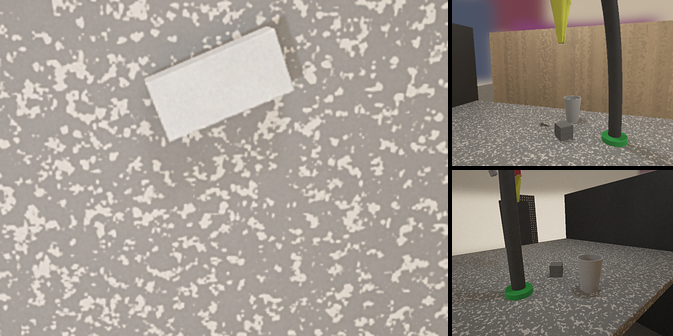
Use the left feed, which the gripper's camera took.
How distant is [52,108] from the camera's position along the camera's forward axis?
1.350 feet

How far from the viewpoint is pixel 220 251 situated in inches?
18.00

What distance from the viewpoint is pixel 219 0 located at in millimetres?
410

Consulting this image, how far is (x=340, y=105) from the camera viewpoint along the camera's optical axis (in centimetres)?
44.0

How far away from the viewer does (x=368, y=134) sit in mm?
449

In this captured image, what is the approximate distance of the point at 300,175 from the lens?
0.450m

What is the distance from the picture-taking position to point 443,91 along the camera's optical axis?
44.8 cm

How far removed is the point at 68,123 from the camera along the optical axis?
0.416 meters

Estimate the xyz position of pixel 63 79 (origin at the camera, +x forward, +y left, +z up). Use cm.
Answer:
(40.8, 10.5, 5.8)

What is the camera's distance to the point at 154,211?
17.38 inches
